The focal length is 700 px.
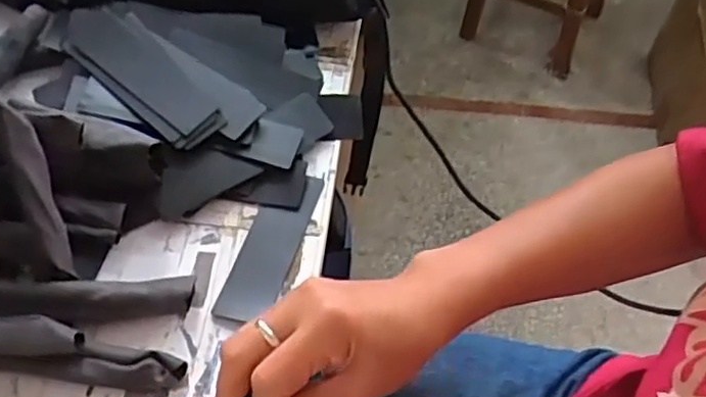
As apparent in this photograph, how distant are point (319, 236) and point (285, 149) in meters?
0.085

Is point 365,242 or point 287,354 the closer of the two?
point 287,354

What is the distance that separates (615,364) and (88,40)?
20.87 inches

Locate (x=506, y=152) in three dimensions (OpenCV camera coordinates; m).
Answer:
(0.354, -0.106, 1.613)

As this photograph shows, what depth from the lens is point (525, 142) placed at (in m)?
1.619

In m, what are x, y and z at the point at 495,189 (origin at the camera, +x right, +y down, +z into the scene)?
(0.299, -0.019, 1.466)

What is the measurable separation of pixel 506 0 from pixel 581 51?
0.748 feet

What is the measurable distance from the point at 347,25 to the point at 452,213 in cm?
76.2

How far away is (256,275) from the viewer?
571 mm

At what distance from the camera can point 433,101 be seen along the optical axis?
5.674 feet

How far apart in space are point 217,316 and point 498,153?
1.169 metres

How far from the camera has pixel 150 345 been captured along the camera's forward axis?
538mm

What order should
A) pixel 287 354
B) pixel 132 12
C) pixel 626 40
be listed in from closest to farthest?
pixel 287 354
pixel 132 12
pixel 626 40

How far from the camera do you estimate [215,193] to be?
60.7 centimetres

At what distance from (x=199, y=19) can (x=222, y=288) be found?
0.271 m

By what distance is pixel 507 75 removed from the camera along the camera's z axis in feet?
5.806

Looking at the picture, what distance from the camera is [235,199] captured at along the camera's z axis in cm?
61.0

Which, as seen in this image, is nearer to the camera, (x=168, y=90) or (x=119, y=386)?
(x=119, y=386)

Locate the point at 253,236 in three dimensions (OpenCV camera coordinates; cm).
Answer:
(-8.3, 3.2, 58.8)

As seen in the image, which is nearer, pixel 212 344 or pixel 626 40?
pixel 212 344

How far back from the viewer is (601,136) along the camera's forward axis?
163.5 cm

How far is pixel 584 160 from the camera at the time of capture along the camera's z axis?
1519 millimetres

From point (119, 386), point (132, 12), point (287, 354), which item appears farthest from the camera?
point (132, 12)
